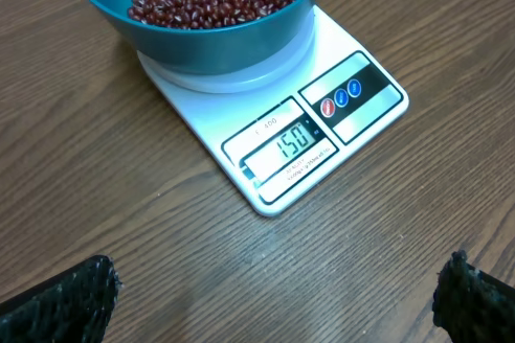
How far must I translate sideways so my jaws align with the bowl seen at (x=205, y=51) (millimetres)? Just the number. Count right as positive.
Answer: -44
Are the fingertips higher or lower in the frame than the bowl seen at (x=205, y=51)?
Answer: lower
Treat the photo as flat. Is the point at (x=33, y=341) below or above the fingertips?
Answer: below
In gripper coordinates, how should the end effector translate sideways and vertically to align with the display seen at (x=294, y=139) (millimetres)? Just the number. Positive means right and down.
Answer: [9, 26]
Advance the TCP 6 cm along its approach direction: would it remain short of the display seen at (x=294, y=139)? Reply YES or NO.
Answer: YES
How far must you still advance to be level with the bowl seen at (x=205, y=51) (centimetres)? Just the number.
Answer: 13.1
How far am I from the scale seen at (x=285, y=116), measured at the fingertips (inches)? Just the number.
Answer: 6.6
